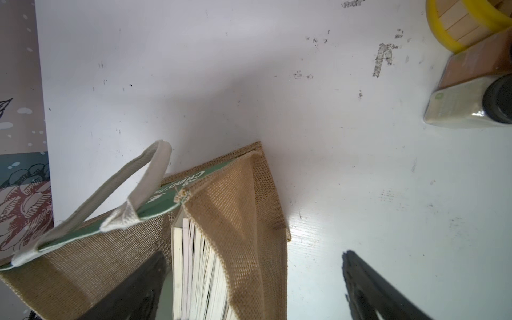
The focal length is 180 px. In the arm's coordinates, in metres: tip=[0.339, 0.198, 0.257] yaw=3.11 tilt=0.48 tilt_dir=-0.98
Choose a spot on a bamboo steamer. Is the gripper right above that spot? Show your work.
Bamboo steamer: pixel (463, 21)
Where the gripper would land: (294, 177)
Offset right in the picture: about 0.195 m
Offset up in the picture: about 0.194 m
Picture right, in the arm's axes = (cos(yaw), sin(yaw)) = (cos(3.11), sin(3.11)) = (-1.000, 0.032)
Picture up, in the arm's axes = (-sin(yaw), cos(yaw)) = (-0.032, -1.000)
Move = offset right * picture right + offset up * picture up = 0.195 * (-1.000, 0.032) + 0.194 * (-0.032, -1.000) = (-0.201, -0.188) m
Target = tip + move = (0.339, 0.198) + (-0.201, -0.188) = (0.138, 0.010) m
Length of the move = sqrt((-0.201)^2 + (-0.188)^2) = 0.275 m
Lined up (within 0.02 m)? 0.275 >= 0.02, so no
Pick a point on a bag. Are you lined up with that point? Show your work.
Bag: pixel (224, 192)
Where the gripper would land: (294, 177)
Offset right in the picture: about -0.043 m
Offset up in the picture: about 0.019 m (measured in the arm's xy plane; from this camera angle, the point appears below the landing spot)
Picture right, in the arm's axes = (cos(yaw), sin(yaw)) = (cos(3.11), sin(3.11)) = (-1.000, 0.032)
Picture up, in the arm's axes = (-sin(yaw), cos(yaw)) = (-0.032, -1.000)
Move = offset right * picture right + offset up * picture up = -0.043 * (-1.000, 0.032) + 0.019 * (-0.032, -1.000) = (0.042, -0.020) m
Target = tip + move = (0.339, 0.198) + (0.042, -0.020) = (0.381, 0.178) m
Length of the move = sqrt(0.042^2 + (-0.020)^2) = 0.047 m
Lined up (within 0.02 m)? 0.047 >= 0.02, so no
